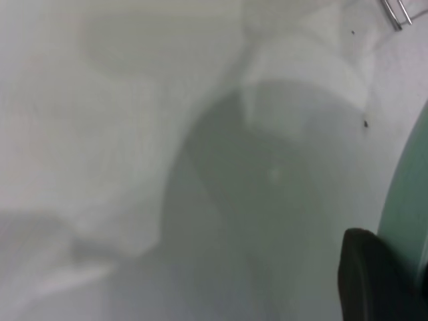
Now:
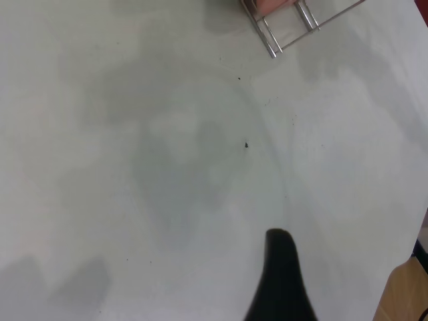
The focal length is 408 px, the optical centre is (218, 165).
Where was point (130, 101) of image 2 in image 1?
[216, 68]
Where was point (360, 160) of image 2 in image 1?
out of view
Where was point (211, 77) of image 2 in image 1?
[315, 34]
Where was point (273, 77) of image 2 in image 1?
[388, 35]
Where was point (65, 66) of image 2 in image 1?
[129, 19]
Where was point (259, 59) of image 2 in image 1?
[370, 11]
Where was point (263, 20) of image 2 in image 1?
out of view
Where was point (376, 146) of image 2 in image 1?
out of view
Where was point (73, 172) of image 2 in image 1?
[145, 172]
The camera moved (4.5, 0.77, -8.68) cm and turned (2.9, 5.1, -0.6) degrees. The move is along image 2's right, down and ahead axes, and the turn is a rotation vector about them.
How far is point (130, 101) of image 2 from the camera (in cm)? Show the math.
Match in image 1: (216, 68)
Lens distortion: small
Without the rotation = (216, 68) rotated by (-2.9, -5.1, 0.6) degrees = (181, 89)
Parallax in x = 181 - 130 = 51 px
Pixels from centre = 181 - 218 = -37 px
Depth = (focal length * move right - pixels from centre * move ahead) / parallax = (408 * 4.5 - (-37) * (-8.68)) / 51 = (1836 - 321.16) / 51 = 1514.84 / 51 = 29.7 cm
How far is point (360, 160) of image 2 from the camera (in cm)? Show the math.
Match in image 1: out of view, so can't triangulate
Estimated depth: about 48.7 cm
